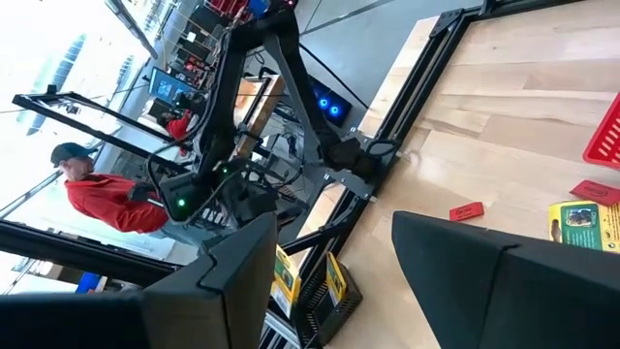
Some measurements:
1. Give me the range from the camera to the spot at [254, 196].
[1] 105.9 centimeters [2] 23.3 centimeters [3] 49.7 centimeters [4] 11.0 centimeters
3
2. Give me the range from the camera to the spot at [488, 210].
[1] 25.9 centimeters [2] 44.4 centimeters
2
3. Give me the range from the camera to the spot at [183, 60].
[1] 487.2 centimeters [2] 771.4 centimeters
1
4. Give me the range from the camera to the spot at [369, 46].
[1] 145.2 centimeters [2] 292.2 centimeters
2
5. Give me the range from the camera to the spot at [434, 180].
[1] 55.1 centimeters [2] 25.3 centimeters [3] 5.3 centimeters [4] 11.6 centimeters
1
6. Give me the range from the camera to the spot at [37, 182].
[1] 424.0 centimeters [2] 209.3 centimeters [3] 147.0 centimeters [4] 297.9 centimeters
1
